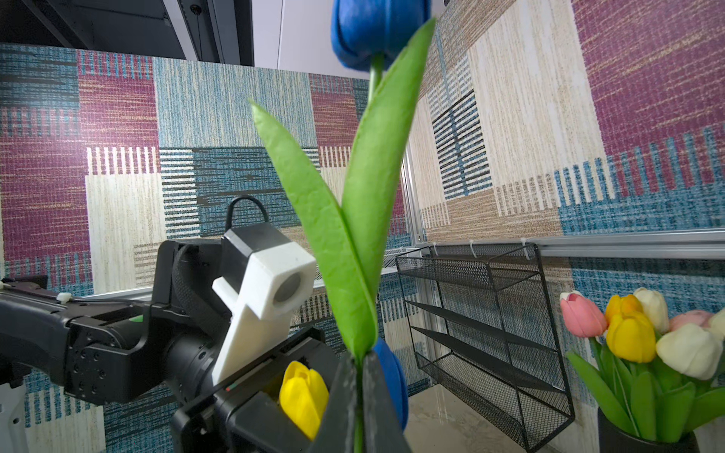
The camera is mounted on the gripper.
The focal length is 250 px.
Say whether the spot at pixel (85, 377) sits closer to the lens than the spot at pixel (236, 362) does. nope
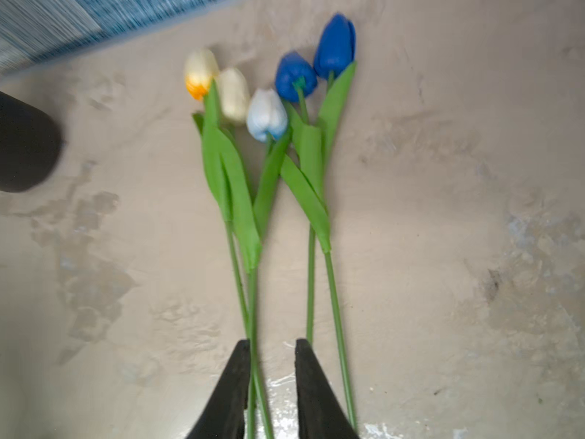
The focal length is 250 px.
Say whether the spot at pixel (74, 405) sits closer to the lens than the spot at pixel (7, 73) does. yep
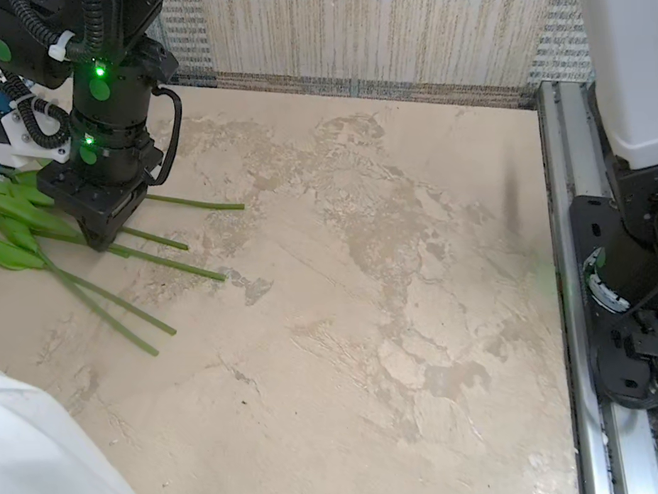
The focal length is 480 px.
Say whether the spot at pixel (372, 96) sits closer to the lens than the spot at pixel (655, 105) does. nope
